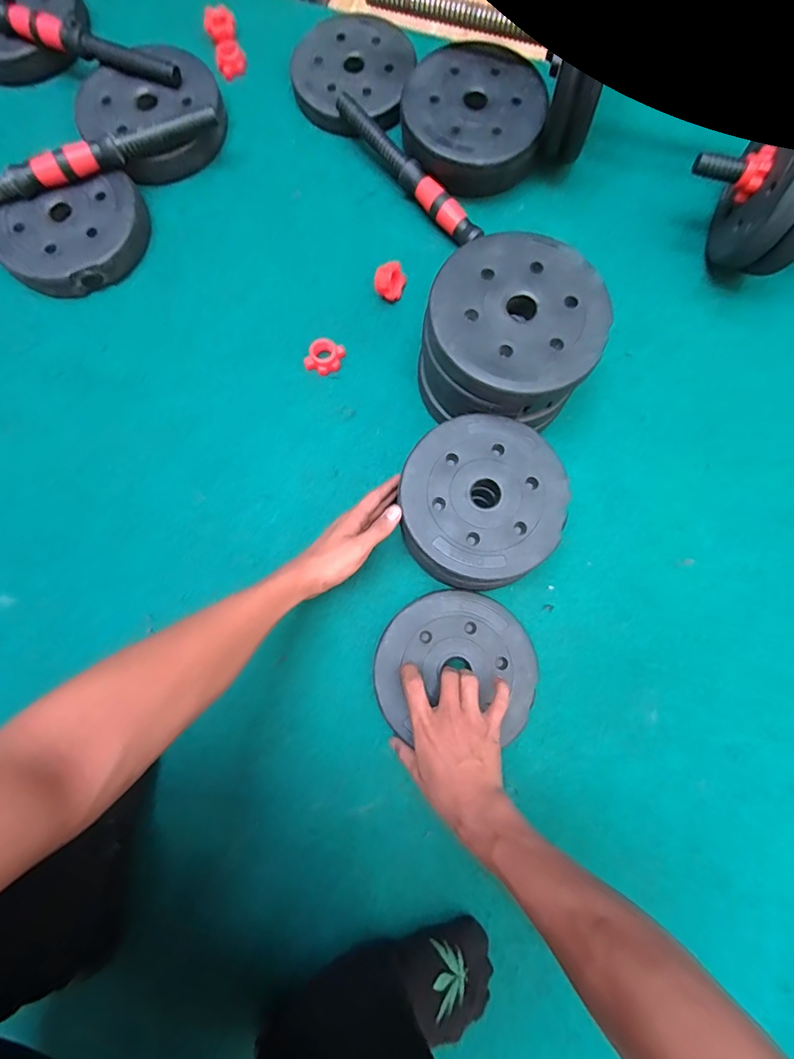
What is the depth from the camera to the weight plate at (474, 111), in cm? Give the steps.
Opposite edges: (474, 43), (474, 198)
Actual size across the view ≈ 20.6 cm
Size in the image = 198 − 43 = 155 px
Focal length ≈ 480 px
Distance from the camera = focal length × actual size / size in the image = 480 × 20.6 / 155 = 63.8 cm
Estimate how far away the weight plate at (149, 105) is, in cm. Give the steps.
Opposite edges: (74, 118), (227, 118)
Actual size across the view ≈ 20.9 cm
Size in the image = 227 − 74 = 153 px
Distance from the camera = focal length × actual size / size in the image = 480 × 20.9 / 153 = 65.6 cm
